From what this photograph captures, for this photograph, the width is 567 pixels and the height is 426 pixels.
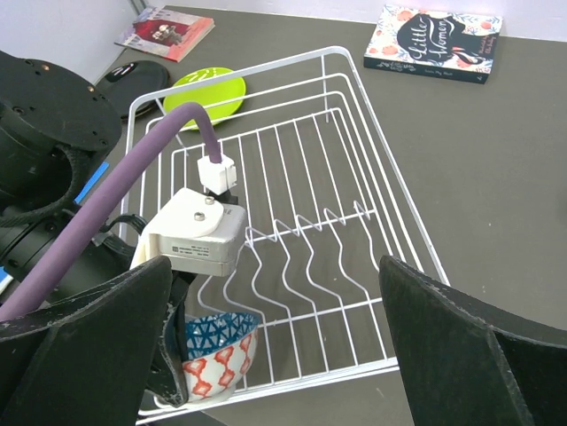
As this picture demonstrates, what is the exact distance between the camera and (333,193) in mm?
486

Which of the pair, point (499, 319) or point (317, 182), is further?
point (317, 182)

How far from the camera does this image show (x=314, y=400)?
368 mm

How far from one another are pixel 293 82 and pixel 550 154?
0.404 metres

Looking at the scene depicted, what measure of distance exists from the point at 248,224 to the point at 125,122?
1.094 feet

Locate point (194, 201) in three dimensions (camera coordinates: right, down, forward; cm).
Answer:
(-5.0, -0.8, 19.4)

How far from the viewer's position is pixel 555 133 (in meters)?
0.479

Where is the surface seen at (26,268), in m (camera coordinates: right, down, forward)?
(-0.147, 0.030, 0.196)

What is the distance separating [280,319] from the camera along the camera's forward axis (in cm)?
41.1

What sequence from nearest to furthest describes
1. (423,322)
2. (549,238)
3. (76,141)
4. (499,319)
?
1. (499,319)
2. (423,322)
3. (76,141)
4. (549,238)

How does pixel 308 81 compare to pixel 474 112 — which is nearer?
pixel 474 112

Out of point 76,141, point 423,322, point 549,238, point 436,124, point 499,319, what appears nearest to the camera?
point 499,319

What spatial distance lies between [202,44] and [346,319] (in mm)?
619

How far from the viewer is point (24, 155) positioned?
159 millimetres

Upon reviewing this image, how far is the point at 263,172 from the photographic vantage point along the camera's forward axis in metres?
0.523

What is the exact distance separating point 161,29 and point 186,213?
2.423 feet

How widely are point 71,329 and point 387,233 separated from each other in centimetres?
40.8

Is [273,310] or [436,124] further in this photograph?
[436,124]

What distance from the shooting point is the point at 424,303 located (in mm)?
103

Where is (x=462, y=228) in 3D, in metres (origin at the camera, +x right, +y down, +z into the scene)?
(0.224, 0.016, 0.433)

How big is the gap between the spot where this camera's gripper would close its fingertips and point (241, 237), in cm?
5.1

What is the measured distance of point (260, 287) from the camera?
43.6cm

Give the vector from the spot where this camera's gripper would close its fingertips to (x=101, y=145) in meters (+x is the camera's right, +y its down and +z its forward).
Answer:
(-0.087, -0.055, 0.022)

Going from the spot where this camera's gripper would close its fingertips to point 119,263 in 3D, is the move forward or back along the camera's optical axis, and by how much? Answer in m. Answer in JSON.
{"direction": "forward", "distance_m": 0.070}

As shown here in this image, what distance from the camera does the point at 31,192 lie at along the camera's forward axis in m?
0.178

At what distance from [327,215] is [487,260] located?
0.200m

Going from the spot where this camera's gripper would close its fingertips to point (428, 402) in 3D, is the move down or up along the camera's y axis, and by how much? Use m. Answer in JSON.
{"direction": "down", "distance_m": 0.034}
